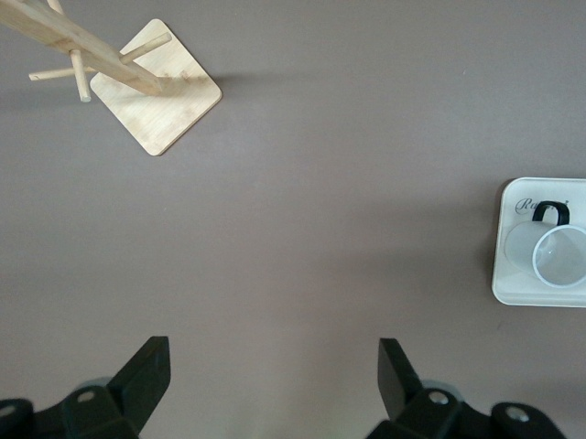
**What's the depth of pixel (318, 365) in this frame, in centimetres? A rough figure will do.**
65

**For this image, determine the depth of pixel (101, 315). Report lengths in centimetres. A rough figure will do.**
64

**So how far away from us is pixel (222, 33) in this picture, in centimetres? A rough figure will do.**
57

